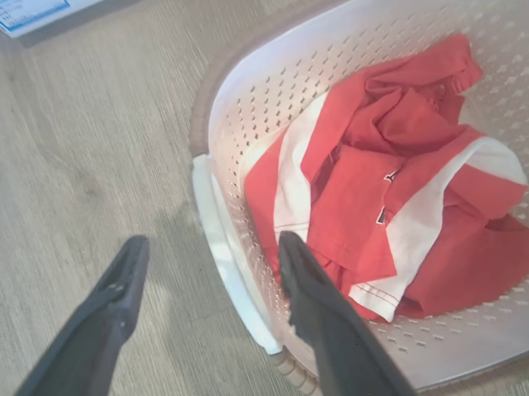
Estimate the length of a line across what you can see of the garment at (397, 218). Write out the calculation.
True span ≈ 20.0 cm
Edges: (337, 83), (439, 313)
Apparent span = sqrt((439 - 337)^2 + (313 - 83)^2) = 252 px
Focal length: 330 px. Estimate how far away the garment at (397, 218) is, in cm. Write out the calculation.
Depth = focal length * true span / apparent span = 330 * 20.0 / 252 = 26.2 cm
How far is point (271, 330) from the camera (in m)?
0.173
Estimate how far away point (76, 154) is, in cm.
35.4
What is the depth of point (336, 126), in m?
0.274
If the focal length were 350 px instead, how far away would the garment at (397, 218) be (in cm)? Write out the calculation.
Depth = focal length * true span / apparent span = 350 * 20.0 / 252 = 27.8 cm
